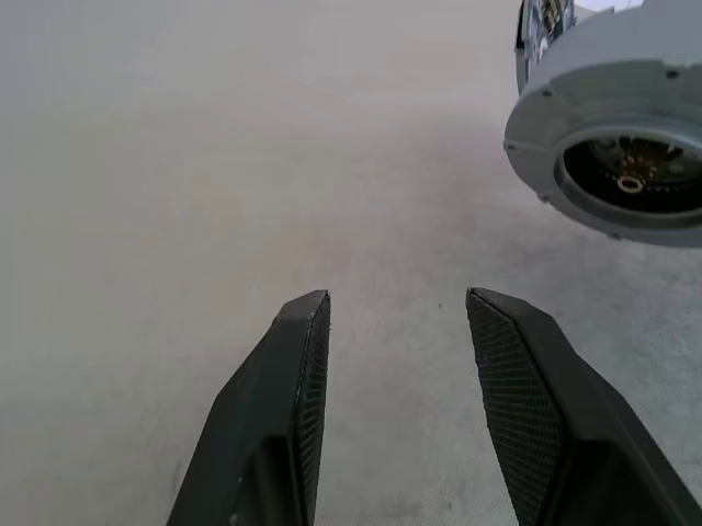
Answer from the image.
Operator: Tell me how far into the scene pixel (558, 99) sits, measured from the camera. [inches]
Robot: Pixel (558, 99) sits about 4.9in away.
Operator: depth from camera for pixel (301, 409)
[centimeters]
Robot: 6.4cm, roughly.
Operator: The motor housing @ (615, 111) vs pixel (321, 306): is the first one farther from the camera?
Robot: Yes.
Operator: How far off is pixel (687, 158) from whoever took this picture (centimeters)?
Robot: Looks like 12.8cm.
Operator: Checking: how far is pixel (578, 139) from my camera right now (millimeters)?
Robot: 128mm from the camera.
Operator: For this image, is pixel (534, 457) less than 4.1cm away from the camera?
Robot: No.
